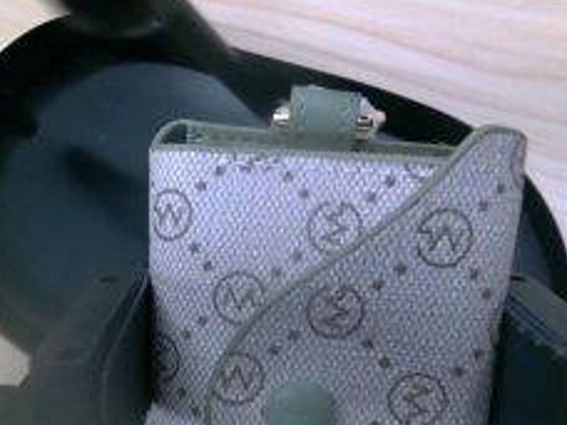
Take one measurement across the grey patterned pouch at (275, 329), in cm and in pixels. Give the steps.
Real size ≈ 5.2 cm
Endpoints: (155, 324), (493, 339)
Apparent size = sqrt((493 - 155)^2 + (339 - 324)^2) = 338 px
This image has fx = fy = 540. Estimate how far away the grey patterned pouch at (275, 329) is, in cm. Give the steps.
Depth = focal length * real size / apparent size = 540 * 5.2 / 338 = 8.3 cm
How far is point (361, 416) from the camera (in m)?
0.080
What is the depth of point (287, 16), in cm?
24.8
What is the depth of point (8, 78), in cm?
28.3
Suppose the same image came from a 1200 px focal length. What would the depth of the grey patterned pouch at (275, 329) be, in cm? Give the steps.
Depth = focal length * real size / apparent size = 1200 * 5.2 / 338 = 18.5 cm
